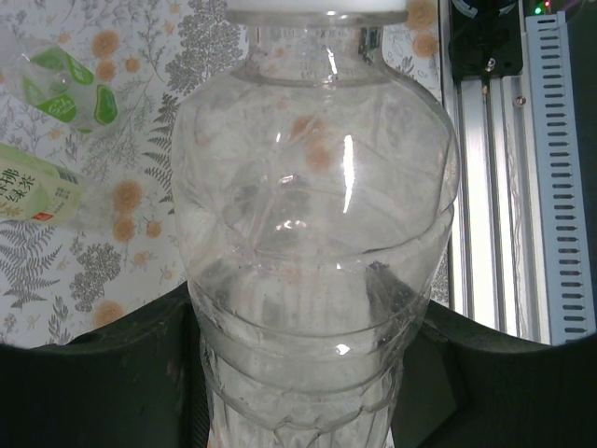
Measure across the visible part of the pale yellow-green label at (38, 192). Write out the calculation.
Real span: about 5.8 cm
Endpoints: (34, 220), (43, 160)
Apparent span = sqrt((43 - 34)^2 + (220 - 160)^2) = 61 px
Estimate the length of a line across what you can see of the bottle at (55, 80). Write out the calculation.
Real span: about 6.4 cm
Endpoints: (40, 109), (69, 55)
Apparent span = sqrt((69 - 40)^2 + (109 - 55)^2) = 61 px
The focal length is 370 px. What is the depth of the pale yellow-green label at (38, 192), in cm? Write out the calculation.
Depth = focal length * real span / apparent span = 370 * 5.8 / 61 = 35.2 cm
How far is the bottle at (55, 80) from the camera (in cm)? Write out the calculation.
Depth = focal length * real span / apparent span = 370 * 6.4 / 61 = 38.8 cm
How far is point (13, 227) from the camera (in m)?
0.464
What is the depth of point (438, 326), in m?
0.085
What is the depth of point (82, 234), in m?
0.447
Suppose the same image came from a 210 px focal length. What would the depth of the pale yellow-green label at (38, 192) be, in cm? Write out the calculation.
Depth = focal length * real span / apparent span = 210 * 5.8 / 61 = 20.0 cm
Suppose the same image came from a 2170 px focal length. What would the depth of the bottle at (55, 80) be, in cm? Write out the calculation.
Depth = focal length * real span / apparent span = 2170 * 6.4 / 61 = 227.7 cm
